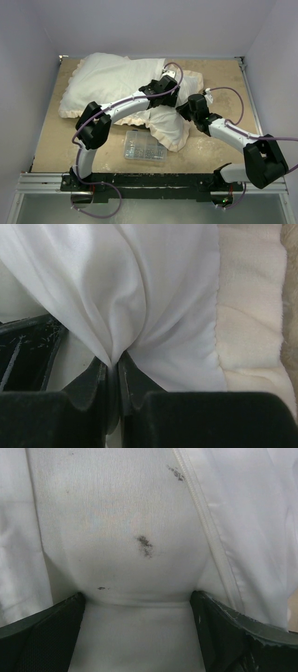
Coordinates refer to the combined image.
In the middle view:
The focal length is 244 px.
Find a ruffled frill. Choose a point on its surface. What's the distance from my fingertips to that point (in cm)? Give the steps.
Where the fingertips would meet: pixel (113, 359), depth ≈ 14.8 cm
Ruffled frill: pixel (247, 290), depth ≈ 14.9 cm
Ahead = object depth − fingertip depth = 14.9 − 14.8 = 0.1 cm
Right of the fingertips ≈ 8.3 cm
Down from the fingertips ≈ -4.2 cm
Straight-line distance = √(ahead² + right² + down²) = √(0.1² + 8.3² + (-4.2)²) = 9.3 cm
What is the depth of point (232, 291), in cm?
15.0
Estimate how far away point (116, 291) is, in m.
0.121
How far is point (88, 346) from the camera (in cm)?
12.6
